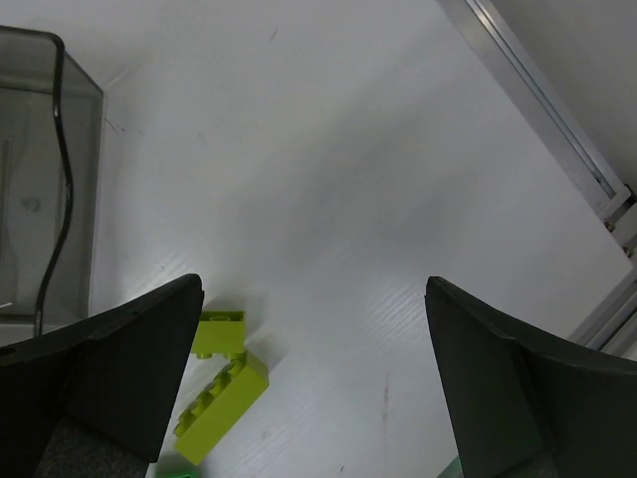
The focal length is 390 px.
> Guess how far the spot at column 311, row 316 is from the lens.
0.271 meters.
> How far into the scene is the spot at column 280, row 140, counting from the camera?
0.266 meters.
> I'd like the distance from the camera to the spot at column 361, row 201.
0.276 meters.
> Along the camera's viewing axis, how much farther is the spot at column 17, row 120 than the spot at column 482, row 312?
0.131 meters.
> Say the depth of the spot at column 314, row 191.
0.270 meters.
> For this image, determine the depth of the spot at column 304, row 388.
0.271 meters.
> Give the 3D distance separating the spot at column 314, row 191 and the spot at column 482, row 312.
0.181 meters.
